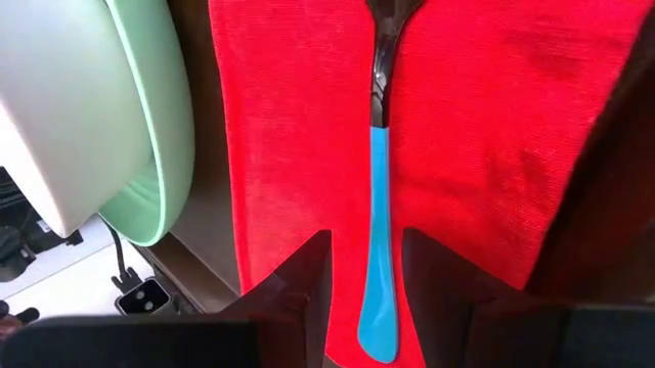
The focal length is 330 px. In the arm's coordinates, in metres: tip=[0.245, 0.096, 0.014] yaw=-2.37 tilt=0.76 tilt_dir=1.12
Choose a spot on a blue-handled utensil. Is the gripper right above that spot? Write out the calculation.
Blue-handled utensil: pixel (378, 255)
Where the gripper would land: (380, 227)
Error right in the picture ~ 0.001 m
Error up in the picture ~ -0.012 m
Picture right, in the arm's axes = (cos(yaw), sin(yaw)) = (cos(-2.37), sin(-2.37)) = (-0.717, -0.697)
Picture up, in the arm's axes = (-sin(yaw), cos(yaw)) = (0.697, -0.717)
Move = error right * picture right + error up * picture up = 0.001 * (-0.717, -0.697) + (-0.012) * (0.697, -0.717) = (-0.009, 0.008) m
New position = tip + move = (0.245, 0.096) + (-0.009, 0.008) = (0.236, 0.104) m
Length of the move = sqrt((-0.009)**2 + 0.008**2) = 0.012 m
Lined up (within 0.02 m)? 0.012 < 0.02, so yes
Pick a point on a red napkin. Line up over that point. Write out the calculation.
Red napkin: pixel (297, 122)
Where the gripper would land: (380, 227)
Error right in the picture ~ -0.040 m
Error up in the picture ~ 0.028 m
Picture right, in the arm's axes = (cos(yaw), sin(yaw)) = (cos(-2.37), sin(-2.37)) = (-0.717, -0.697)
Picture up, in the arm's axes = (-sin(yaw), cos(yaw)) = (0.697, -0.717)
Move = error right * picture right + error up * picture up = -0.040 * (-0.717, -0.697) + 0.028 * (0.697, -0.717) = (0.048, 0.008) m
New position = tip + move = (0.245, 0.096) + (0.048, 0.008) = (0.293, 0.104) m
Length of the move = sqrt(0.048**2 + 0.008**2) = 0.049 m
Lined up before moving (within 0.02 m)? 0.049 >= 0.02, so no
